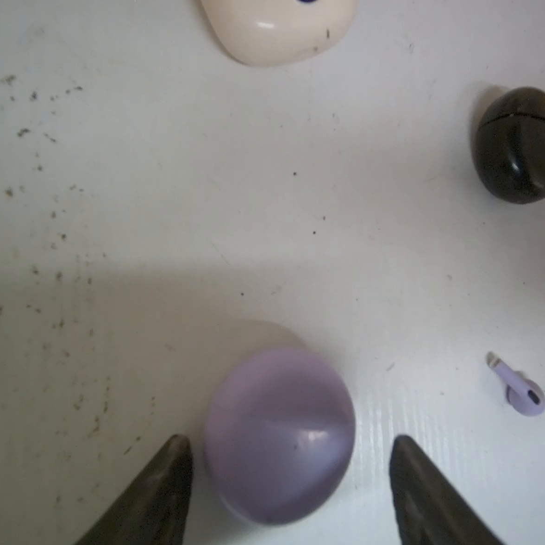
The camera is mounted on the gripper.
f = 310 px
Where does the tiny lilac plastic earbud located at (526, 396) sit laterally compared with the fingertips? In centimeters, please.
10.7 cm right.
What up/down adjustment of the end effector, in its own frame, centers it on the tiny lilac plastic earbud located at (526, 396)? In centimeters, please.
In the tool frame, the vertical correction needed to align with the tiny lilac plastic earbud located at (526, 396) is 2.0 cm down.
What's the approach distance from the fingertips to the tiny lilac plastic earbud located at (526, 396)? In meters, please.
0.040 m more.
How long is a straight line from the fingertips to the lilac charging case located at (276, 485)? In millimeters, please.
About 10 mm from the lilac charging case located at (276, 485).
